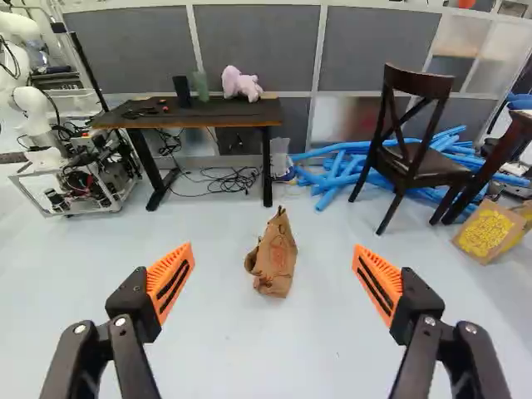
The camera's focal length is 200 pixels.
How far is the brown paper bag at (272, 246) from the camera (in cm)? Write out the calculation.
True size ~ 43.4 cm
Endpoints: (264, 293), (279, 206)
Apparent size = sqrt((279 - 264)**2 + (293 - 206)**2) = 88 px
Depth = focal length * true size / apparent size = 200 * 43.4 / 88 = 98.6 cm
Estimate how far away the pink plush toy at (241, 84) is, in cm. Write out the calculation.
True size ~ 28.4 cm
Endpoints: (222, 81), (261, 87)
Apparent size = sqrt((261 - 222)**2 + (87 - 81)**2) = 39 px
Depth = focal length * true size / apparent size = 200 * 28.4 / 39 = 145.6 cm
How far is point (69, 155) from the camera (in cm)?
122.6
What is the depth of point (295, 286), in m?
1.057
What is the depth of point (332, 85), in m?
1.602
